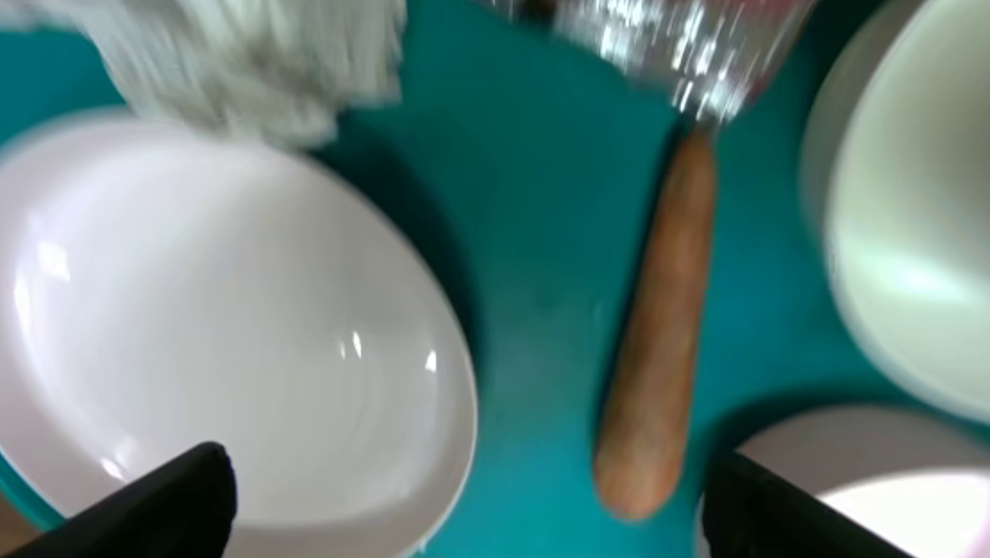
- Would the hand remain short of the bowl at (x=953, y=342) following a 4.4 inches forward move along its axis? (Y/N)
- N.
